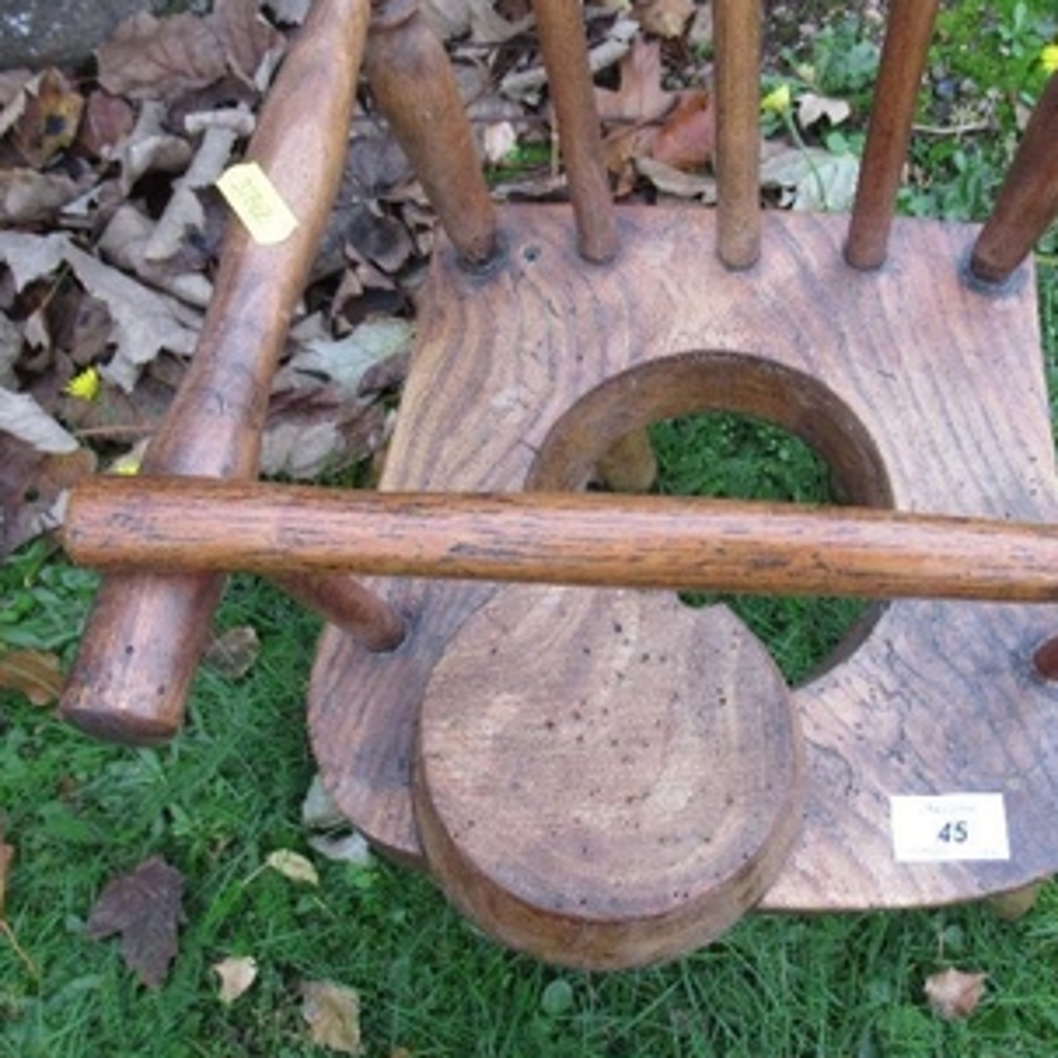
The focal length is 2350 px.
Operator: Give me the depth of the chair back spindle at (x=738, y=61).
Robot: ~0.584 metres
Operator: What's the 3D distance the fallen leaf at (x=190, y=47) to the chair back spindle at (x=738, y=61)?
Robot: ~0.345 metres
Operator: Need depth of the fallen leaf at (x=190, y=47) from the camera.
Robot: ~0.862 metres
